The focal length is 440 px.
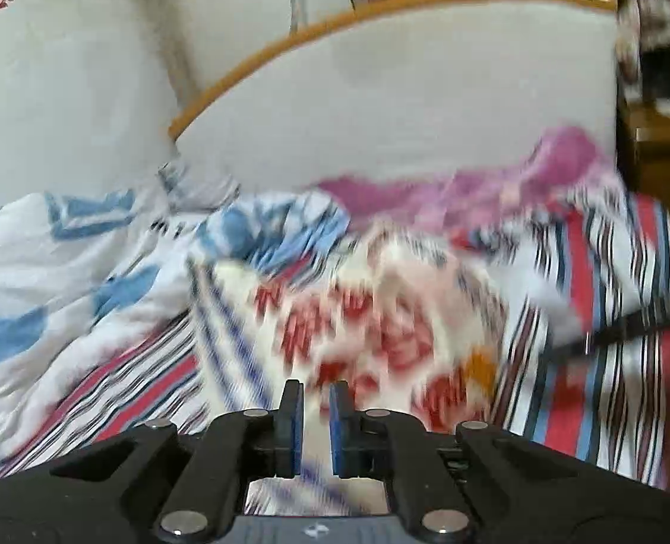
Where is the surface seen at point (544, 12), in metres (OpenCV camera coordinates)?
(0.404, -0.494, 0.673)

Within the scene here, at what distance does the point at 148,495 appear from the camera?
2.68 inches

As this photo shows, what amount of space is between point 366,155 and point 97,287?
0.643 meters

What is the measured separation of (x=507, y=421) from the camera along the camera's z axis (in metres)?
0.306

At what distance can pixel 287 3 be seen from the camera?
1.084 meters

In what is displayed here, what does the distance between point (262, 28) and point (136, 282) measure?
0.892 metres

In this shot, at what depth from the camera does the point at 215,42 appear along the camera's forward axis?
1.303 metres

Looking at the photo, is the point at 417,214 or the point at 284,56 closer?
the point at 417,214

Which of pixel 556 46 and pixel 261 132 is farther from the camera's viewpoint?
pixel 261 132

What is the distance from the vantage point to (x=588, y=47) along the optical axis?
0.650 m

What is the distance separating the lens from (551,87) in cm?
71.7

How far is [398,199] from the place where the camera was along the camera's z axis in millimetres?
841

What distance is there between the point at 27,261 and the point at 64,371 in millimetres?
223

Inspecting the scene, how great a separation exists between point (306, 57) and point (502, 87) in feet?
1.669

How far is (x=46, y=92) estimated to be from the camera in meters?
1.070

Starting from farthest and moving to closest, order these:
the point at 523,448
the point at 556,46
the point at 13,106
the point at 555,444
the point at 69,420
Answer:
the point at 13,106
the point at 556,46
the point at 69,420
the point at 555,444
the point at 523,448

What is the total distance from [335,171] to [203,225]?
41.6 cm

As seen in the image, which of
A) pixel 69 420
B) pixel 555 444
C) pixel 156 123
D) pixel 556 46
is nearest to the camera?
pixel 555 444

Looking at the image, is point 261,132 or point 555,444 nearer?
point 555,444

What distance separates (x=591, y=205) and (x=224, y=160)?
3.520 ft

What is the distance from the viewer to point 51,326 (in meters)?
0.610

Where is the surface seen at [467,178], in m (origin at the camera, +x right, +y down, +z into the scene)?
(0.252, -0.178, 0.806)

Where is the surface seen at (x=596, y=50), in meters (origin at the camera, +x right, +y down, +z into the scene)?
(0.487, -0.411, 0.645)
